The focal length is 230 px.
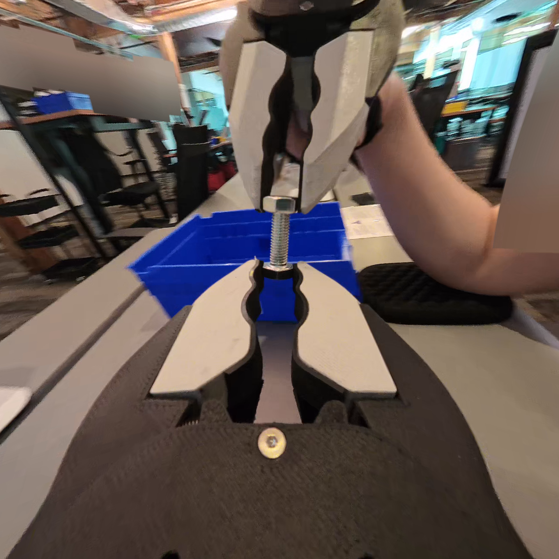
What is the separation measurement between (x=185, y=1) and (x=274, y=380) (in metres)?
6.987

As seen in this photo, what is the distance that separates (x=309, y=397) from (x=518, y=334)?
12.80 inches

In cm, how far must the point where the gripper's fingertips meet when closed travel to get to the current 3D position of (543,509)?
23.7

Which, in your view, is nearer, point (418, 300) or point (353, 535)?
point (353, 535)

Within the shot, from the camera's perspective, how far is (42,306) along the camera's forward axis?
5.950ft

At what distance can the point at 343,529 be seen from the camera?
39 mm

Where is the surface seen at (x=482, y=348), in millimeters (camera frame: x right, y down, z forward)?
(223, 76, 258)

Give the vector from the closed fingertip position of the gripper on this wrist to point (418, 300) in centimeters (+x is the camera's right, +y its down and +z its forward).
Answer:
(18.1, 3.7, 16.1)

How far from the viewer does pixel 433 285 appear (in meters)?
0.328

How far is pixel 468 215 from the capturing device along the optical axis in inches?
10.28

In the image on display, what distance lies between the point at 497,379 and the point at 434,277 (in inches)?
5.24

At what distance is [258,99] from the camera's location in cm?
11.9

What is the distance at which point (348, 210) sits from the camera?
2.179 ft

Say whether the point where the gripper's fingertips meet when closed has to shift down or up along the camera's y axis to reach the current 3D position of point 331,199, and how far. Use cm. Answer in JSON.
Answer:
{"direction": "up", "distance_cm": 29.1}

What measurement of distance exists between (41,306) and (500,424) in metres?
2.598

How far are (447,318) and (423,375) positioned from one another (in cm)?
27.5

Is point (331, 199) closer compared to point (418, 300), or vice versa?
point (418, 300)

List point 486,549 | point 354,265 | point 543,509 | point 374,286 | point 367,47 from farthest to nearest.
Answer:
point 354,265
point 374,286
point 543,509
point 367,47
point 486,549

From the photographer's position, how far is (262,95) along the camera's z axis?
11.9cm

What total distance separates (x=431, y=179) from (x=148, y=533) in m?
0.316

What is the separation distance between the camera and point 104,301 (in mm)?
437

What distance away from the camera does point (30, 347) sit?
1.159ft

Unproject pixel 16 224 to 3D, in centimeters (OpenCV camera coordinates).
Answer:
(-235.8, -49.7, 210.0)

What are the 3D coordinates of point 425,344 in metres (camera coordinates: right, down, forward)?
(0.168, 0.075, 0.271)

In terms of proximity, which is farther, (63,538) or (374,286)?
(374,286)

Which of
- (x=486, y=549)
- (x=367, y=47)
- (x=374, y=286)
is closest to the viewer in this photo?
(x=486, y=549)

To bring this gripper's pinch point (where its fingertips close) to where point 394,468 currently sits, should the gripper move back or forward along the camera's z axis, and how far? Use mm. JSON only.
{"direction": "back", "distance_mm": 98}
